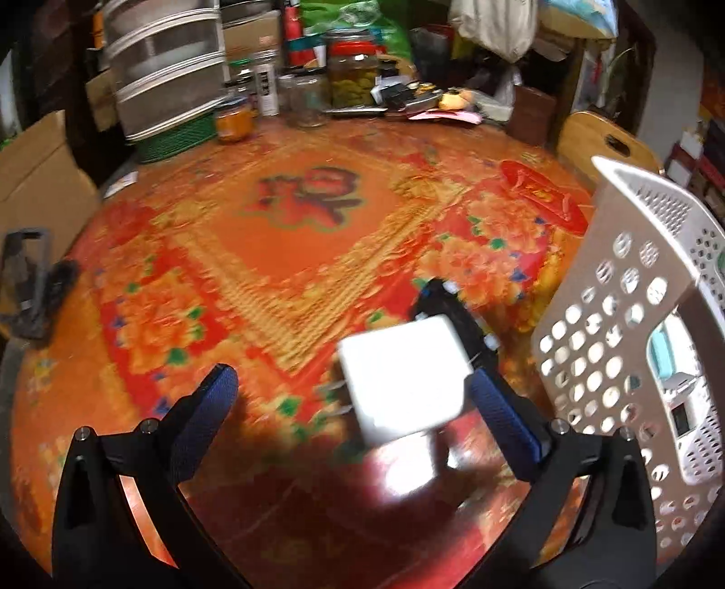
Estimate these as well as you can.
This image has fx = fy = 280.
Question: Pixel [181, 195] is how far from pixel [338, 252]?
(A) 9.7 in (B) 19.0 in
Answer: A

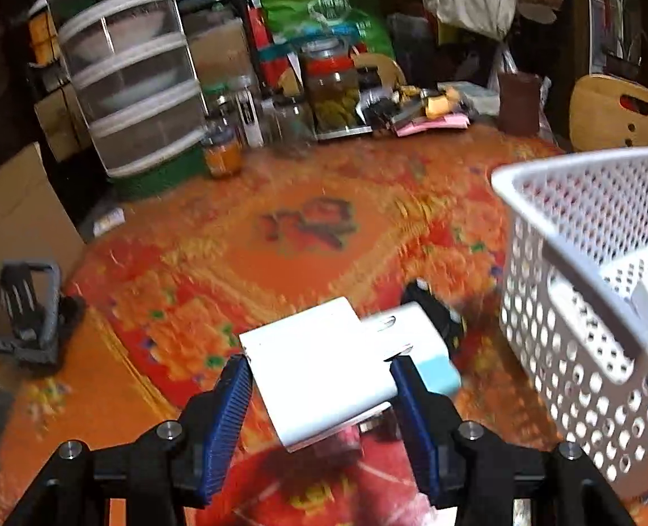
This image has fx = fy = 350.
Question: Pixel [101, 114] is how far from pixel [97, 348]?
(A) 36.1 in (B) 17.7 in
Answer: B

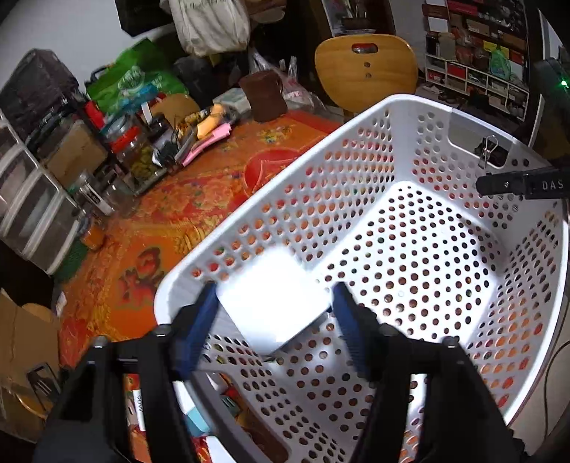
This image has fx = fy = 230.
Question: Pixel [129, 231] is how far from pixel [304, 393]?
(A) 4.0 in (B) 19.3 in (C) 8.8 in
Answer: B

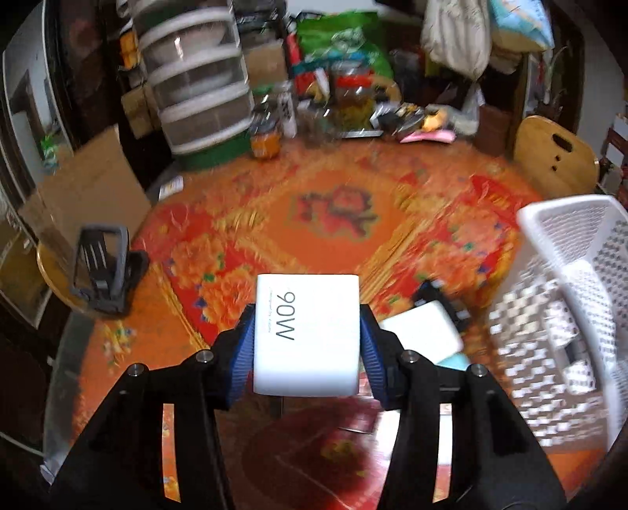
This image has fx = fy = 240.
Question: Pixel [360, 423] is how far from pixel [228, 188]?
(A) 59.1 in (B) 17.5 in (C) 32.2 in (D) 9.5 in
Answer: B

